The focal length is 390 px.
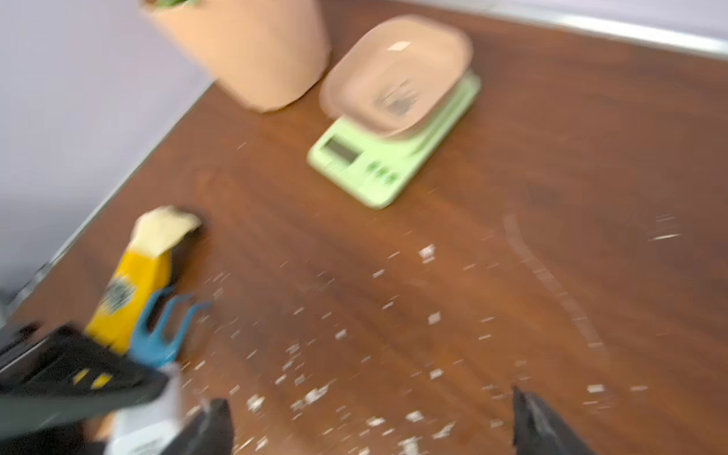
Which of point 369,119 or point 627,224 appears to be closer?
point 627,224

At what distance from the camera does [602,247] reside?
338 mm

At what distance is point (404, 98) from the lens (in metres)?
0.44

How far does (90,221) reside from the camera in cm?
62.2

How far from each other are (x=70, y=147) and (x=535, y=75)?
69.2cm

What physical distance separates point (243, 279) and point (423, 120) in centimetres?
26.7

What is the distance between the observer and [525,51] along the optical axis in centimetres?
45.8

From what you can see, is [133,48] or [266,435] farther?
[133,48]

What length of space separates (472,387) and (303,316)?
0.18 metres

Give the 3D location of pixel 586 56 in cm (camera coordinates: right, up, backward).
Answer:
(24.9, 18.0, -42.6)

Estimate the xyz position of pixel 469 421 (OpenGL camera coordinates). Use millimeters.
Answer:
(84, -143, -319)

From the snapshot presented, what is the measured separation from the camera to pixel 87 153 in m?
0.63

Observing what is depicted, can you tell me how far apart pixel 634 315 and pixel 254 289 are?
0.36 metres

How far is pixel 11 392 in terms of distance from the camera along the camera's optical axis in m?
0.18

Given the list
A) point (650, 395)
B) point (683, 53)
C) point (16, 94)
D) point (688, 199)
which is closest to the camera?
point (650, 395)

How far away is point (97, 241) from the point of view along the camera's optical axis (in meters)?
0.59

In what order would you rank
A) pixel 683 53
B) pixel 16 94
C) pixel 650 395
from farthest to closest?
1. pixel 16 94
2. pixel 683 53
3. pixel 650 395

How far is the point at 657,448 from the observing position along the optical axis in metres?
0.27

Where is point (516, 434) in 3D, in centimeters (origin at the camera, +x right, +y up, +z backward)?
(3.8, -4.8, -10.1)

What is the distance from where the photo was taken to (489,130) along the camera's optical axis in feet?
1.40

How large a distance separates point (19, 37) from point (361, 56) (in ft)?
1.57

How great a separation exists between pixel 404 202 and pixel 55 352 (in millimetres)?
314

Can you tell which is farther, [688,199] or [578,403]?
[688,199]
